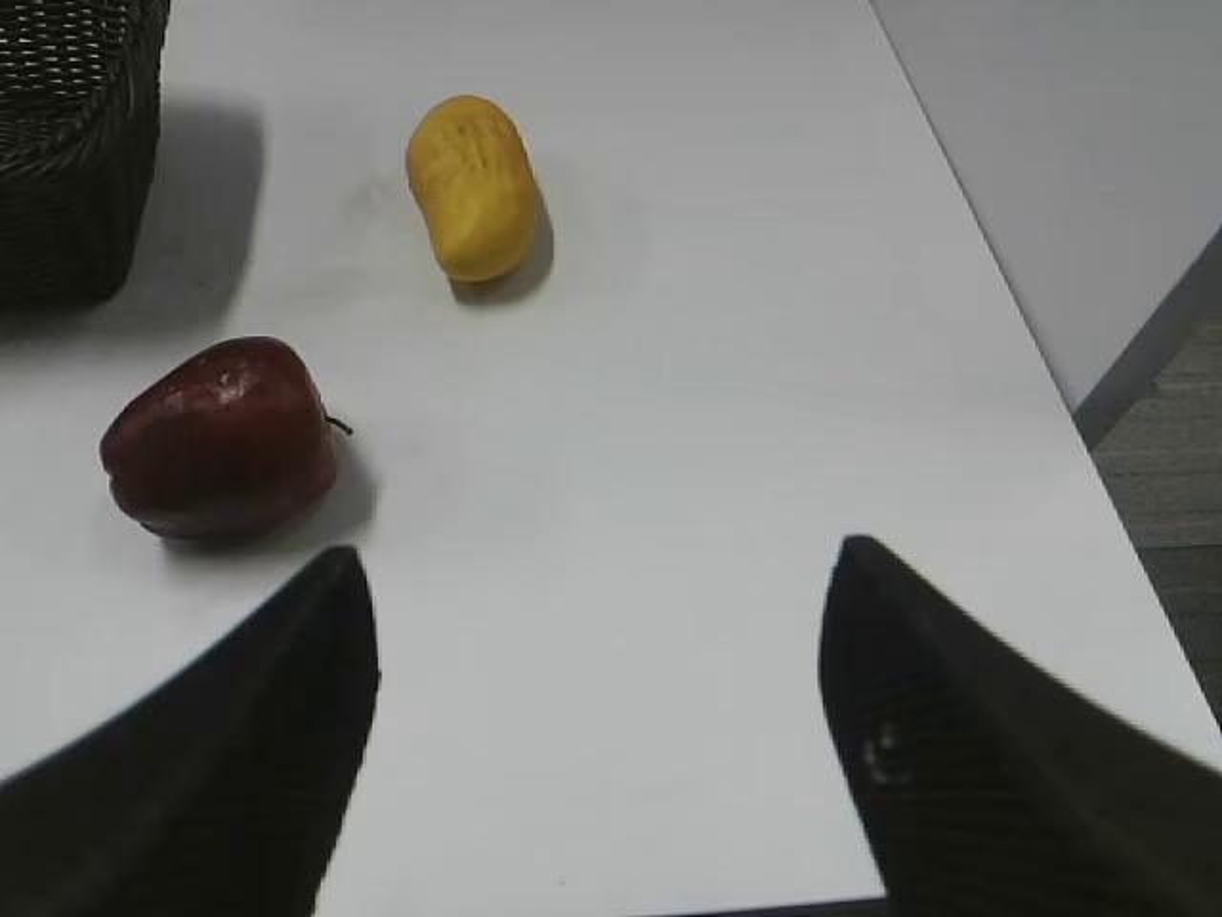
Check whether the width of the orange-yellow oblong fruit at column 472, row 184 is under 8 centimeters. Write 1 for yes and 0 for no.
1
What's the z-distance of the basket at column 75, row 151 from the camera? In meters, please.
0.368 meters.
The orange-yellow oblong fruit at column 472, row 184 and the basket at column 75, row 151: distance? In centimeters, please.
16.1 centimeters.
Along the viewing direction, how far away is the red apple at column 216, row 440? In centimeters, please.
33.4 centimeters.
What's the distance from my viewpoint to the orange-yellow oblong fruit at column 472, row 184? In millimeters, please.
441 millimeters.
